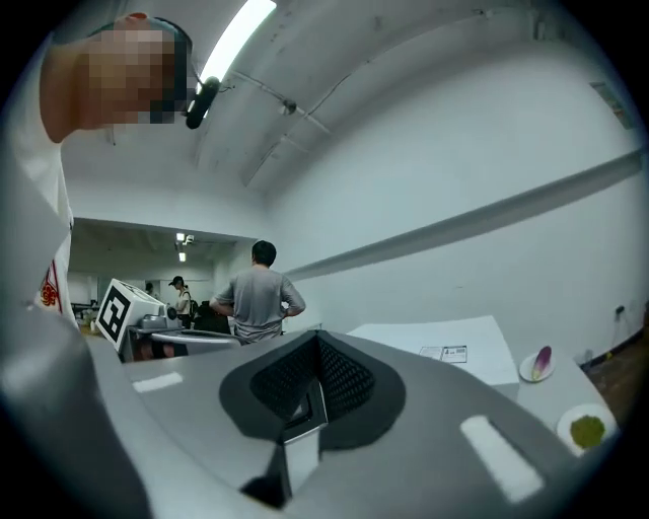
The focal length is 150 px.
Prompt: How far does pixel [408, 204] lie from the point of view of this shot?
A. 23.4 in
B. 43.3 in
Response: B. 43.3 in

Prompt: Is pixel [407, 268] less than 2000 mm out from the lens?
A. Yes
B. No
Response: A. Yes

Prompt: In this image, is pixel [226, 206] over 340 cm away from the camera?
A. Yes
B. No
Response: B. No

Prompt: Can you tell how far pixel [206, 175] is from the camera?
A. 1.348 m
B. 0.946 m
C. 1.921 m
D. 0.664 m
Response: C. 1.921 m

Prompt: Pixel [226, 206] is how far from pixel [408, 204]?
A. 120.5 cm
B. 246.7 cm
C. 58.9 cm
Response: B. 246.7 cm

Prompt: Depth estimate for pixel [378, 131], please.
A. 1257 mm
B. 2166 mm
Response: A. 1257 mm

